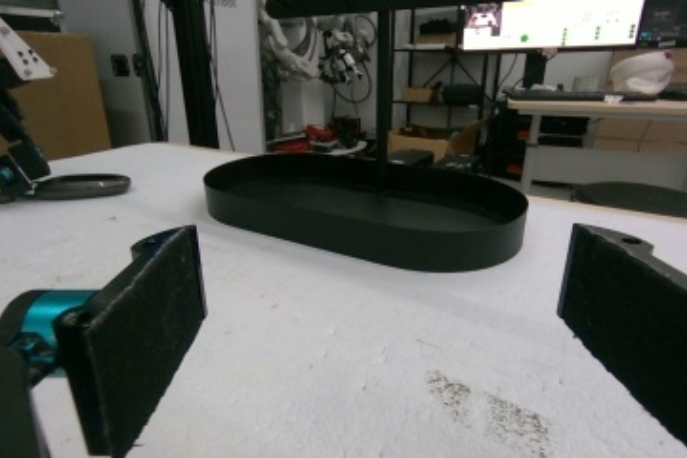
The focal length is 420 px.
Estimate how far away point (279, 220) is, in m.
0.32
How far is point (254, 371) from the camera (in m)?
0.19
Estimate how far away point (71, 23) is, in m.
2.20
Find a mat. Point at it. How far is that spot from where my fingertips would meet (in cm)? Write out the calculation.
Where the fingertips would meet: at (370, 252), depth: about 11.2 cm
Mat: at (363, 233), depth: about 28.7 cm
Ahead = object depth - fingertip depth = 28.7 - 11.2 = 17.5 cm
Right of the fingertips: about 0.9 cm
Down from the fingertips: about -0.3 cm
Straight-line distance = sqrt(ahead^2 + right^2 + down^2) = sqrt(17.5^2 + 0.9^2 + (-0.3)^2) = 17.5 cm
